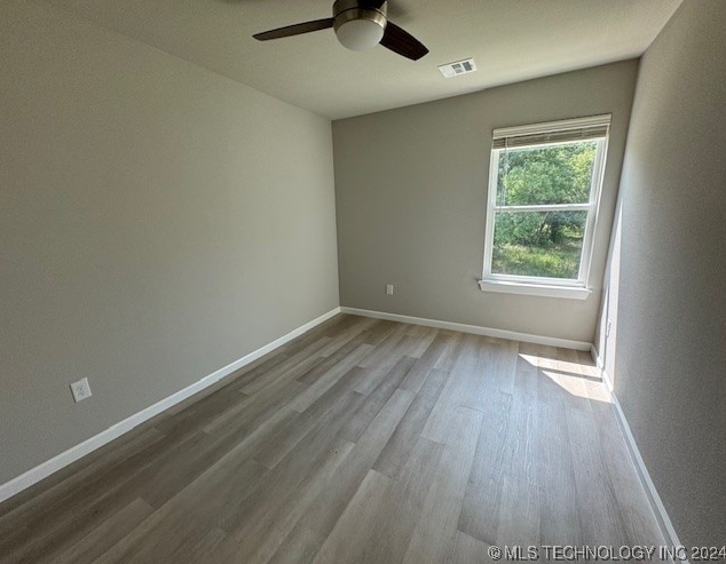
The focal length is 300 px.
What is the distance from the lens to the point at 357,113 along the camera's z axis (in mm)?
3318

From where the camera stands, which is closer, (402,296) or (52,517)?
(52,517)

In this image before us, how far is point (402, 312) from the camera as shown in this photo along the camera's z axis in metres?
3.67

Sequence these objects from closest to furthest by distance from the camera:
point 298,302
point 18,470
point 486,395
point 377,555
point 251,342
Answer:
point 377,555 < point 18,470 < point 486,395 < point 251,342 < point 298,302

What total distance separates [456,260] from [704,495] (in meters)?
2.39

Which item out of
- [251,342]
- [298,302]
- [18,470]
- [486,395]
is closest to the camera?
[18,470]

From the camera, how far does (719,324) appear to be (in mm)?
1054

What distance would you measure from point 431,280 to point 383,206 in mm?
1006

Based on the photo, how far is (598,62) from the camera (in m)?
2.25

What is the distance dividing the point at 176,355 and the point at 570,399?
9.29 feet

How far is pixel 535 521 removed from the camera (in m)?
1.33

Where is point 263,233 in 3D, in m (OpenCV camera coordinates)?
(-0.91, -0.44, 2.81)

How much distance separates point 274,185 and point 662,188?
9.01ft

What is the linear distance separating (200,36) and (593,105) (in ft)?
9.25

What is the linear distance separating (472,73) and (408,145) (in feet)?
3.03

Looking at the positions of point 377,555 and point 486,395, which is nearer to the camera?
point 377,555

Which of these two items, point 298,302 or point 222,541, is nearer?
point 222,541

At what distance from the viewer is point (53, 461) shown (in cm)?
166

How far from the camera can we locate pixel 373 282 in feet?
12.4

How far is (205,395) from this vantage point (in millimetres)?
2325

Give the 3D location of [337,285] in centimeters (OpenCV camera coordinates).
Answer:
(-34, 5, 400)

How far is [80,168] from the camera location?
64.9 inches

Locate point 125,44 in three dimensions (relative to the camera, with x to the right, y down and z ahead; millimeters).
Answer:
(-1370, -1373, 1765)
